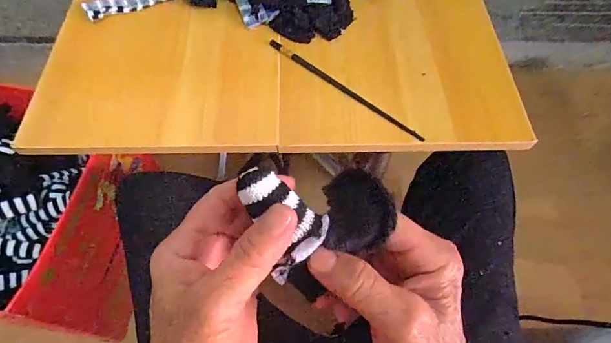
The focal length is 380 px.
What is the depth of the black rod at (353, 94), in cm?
46.7
